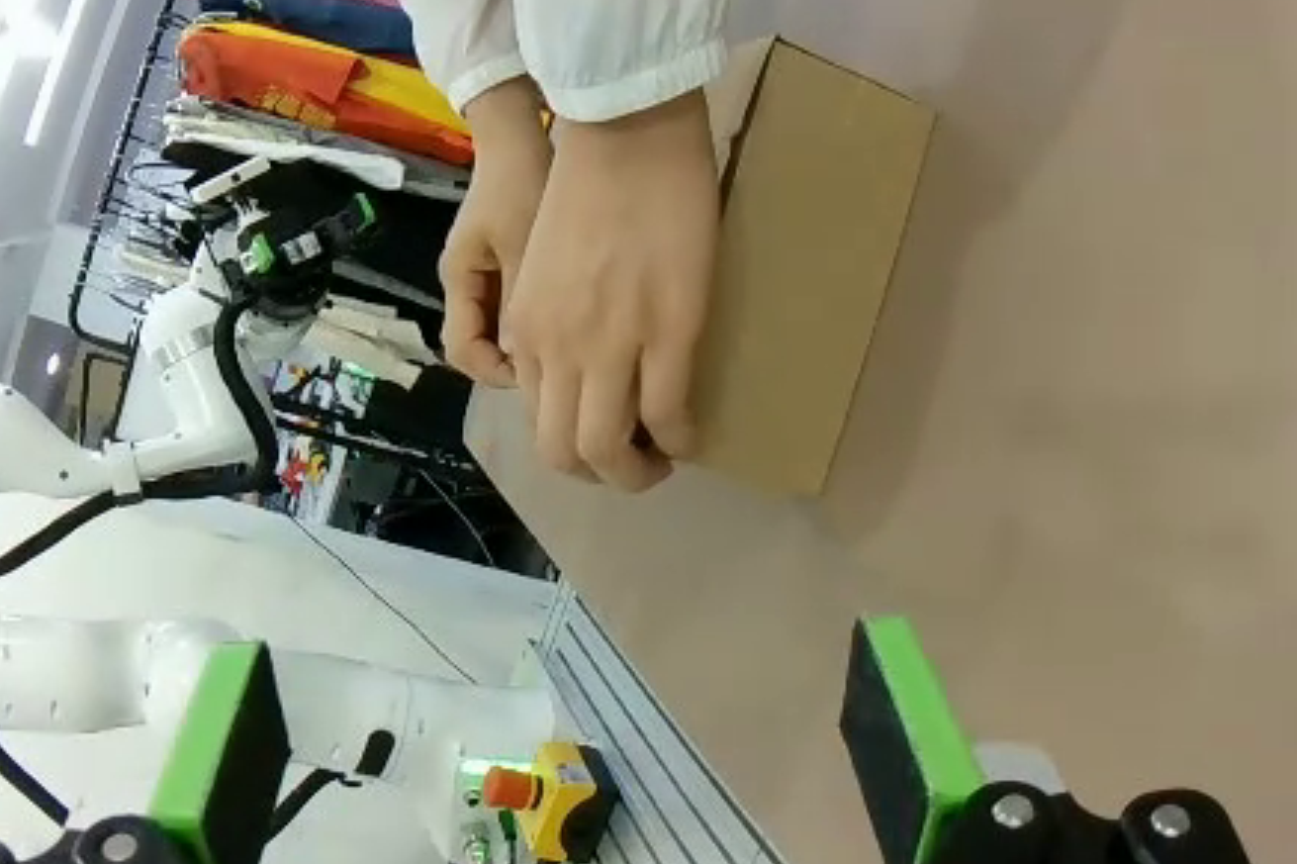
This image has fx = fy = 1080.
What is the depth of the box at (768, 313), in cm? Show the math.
Actual size: about 18.1 cm
Edge pixels: (727, 475), (833, 64)
Apparent size = sqrt((833 - 727)^2 + (475 - 64)^2) = 424 px
Distance from the camera = focal length * actual size / apparent size = 1080 * 18.1 / 424 = 46.1 cm
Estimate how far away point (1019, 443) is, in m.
0.346
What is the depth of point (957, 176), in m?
0.425
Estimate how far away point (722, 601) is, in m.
0.519
